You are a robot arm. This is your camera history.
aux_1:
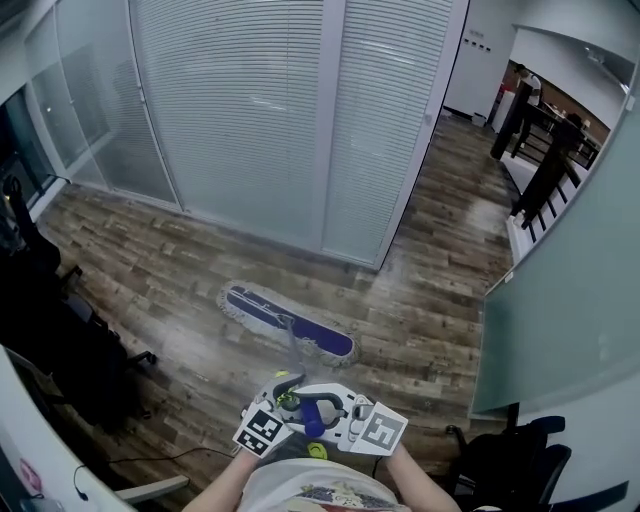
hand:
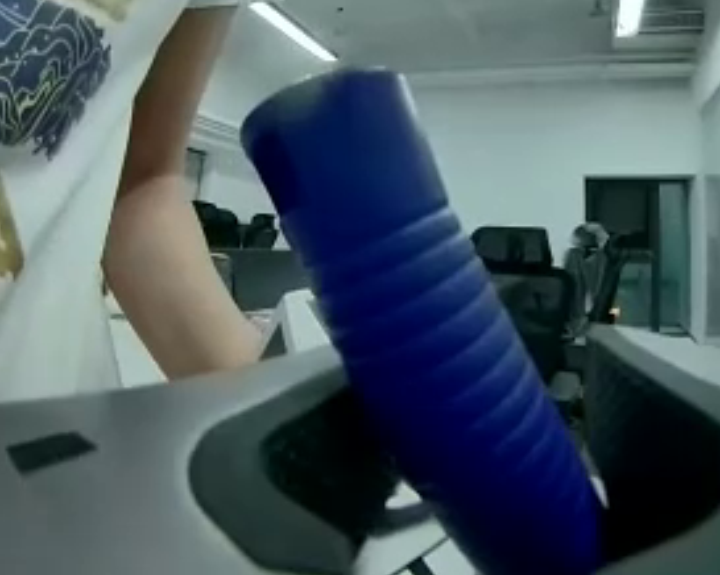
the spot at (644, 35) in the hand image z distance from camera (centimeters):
277
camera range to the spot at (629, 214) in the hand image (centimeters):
368
